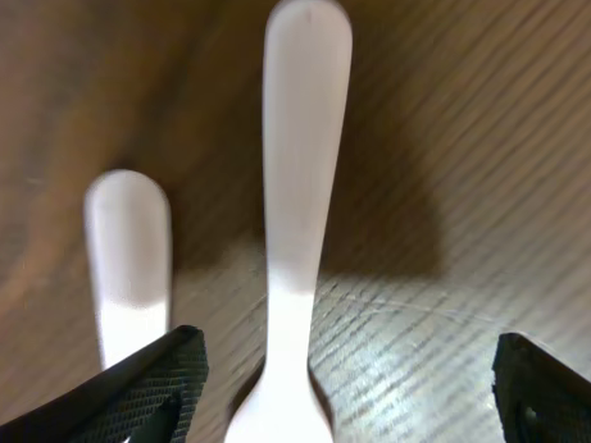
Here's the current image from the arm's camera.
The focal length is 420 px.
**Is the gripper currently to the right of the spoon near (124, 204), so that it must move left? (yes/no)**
yes

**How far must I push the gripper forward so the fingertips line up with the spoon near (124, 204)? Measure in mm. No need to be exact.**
37 mm

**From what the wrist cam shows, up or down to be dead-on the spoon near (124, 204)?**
up

